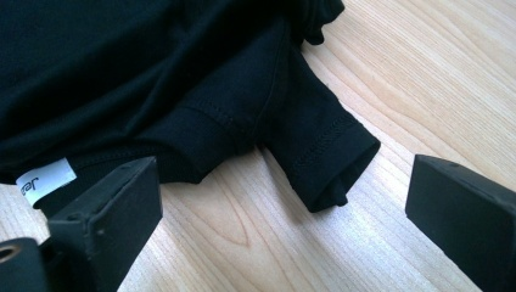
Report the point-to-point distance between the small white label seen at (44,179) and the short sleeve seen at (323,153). About 0.124 metres, straight-line.
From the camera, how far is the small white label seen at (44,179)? Roughly 0.113 metres.
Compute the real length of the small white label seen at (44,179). Approximately 0.022 metres.
